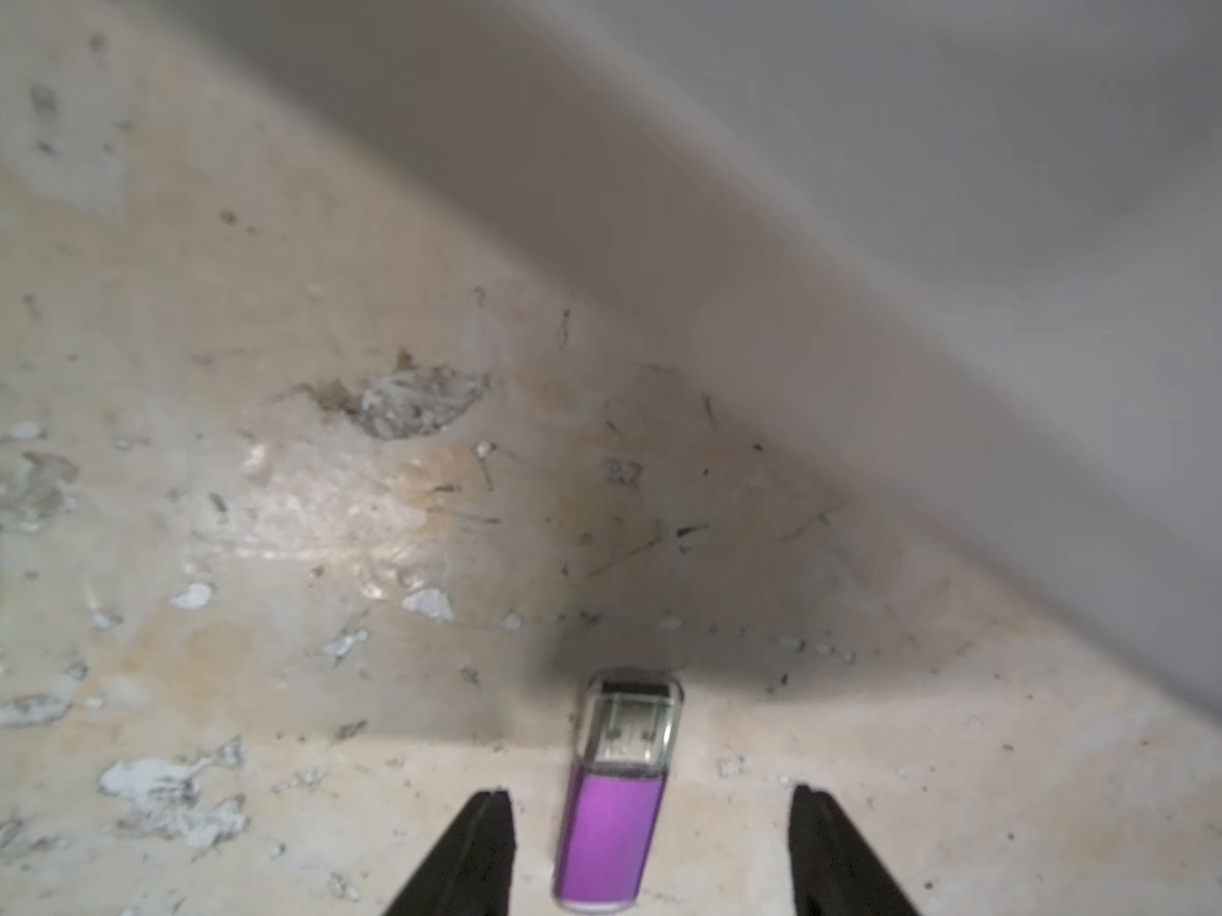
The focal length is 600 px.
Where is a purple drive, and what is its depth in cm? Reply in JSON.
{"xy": [634, 703], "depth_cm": 10.2}
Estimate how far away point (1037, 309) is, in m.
0.089
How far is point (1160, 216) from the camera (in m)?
0.086
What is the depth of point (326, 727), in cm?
10.2
